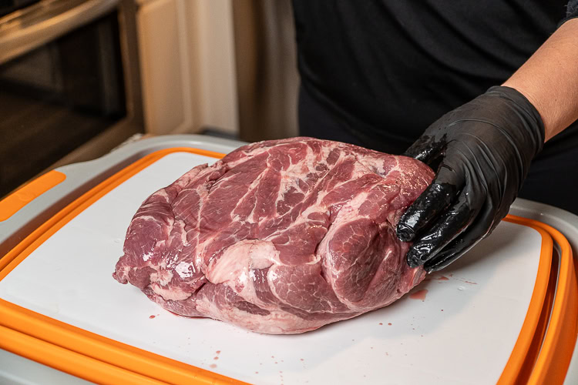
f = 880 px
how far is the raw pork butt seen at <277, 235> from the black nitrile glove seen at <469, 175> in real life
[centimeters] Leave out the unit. 16.9
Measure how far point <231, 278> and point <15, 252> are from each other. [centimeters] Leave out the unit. 22.5
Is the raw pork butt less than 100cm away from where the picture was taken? yes
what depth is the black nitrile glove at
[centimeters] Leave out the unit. 73.3
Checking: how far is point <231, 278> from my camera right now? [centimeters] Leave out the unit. 70.1
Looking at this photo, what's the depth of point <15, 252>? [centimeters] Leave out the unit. 79.7
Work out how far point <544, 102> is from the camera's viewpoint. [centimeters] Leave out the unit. 79.0
